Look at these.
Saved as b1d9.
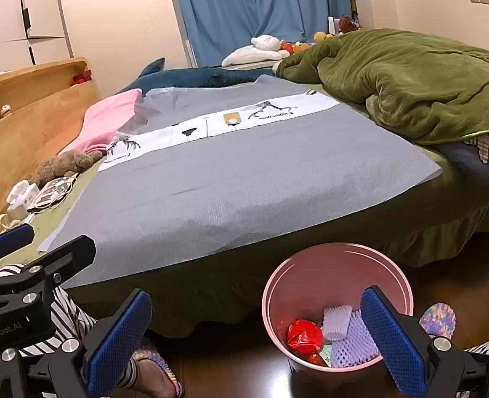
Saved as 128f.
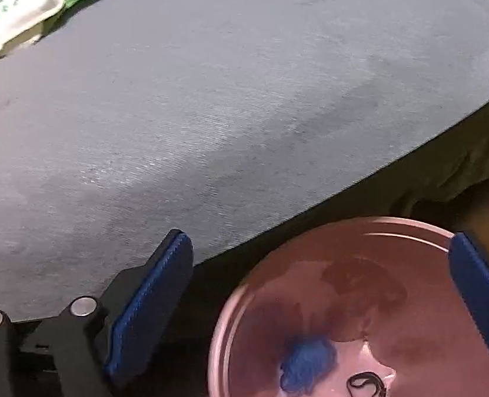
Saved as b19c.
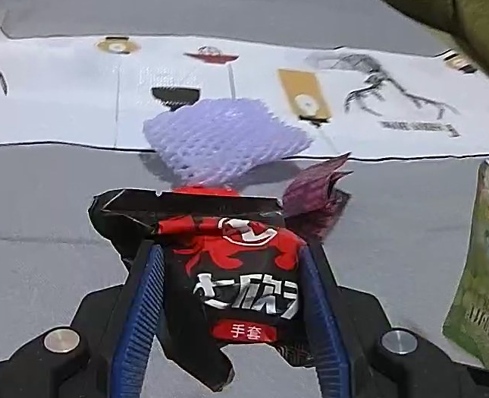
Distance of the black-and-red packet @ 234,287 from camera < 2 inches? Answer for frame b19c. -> No
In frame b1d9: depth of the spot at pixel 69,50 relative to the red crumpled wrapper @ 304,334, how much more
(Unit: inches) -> 32.9 inches
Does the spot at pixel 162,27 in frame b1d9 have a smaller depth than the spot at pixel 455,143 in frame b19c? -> No
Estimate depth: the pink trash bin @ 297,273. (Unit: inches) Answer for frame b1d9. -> 18.5 inches
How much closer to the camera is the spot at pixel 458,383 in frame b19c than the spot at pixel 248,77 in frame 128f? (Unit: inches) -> 6.5 inches
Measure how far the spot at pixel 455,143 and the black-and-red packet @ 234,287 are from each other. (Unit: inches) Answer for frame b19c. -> 20.8 inches
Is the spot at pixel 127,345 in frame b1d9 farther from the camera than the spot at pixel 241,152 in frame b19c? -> No
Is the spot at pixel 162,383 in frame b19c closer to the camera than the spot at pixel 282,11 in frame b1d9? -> Yes
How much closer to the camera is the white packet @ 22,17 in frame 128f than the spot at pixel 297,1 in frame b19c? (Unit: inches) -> 26.6 inches
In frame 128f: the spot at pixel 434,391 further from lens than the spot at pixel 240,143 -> Yes
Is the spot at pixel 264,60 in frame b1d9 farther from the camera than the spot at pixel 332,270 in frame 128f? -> Yes
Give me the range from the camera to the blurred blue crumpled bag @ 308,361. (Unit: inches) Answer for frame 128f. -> 16.4 inches
